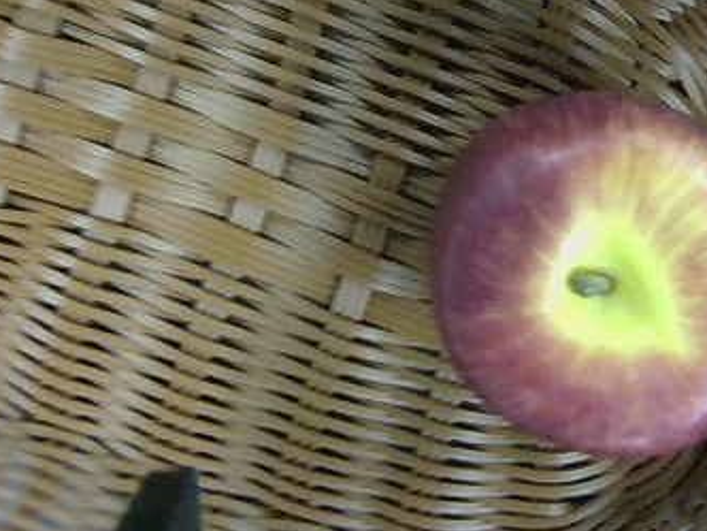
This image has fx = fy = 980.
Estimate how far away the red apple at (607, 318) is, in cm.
20.8
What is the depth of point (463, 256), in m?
0.20
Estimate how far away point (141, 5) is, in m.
0.25
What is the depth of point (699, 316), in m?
0.20
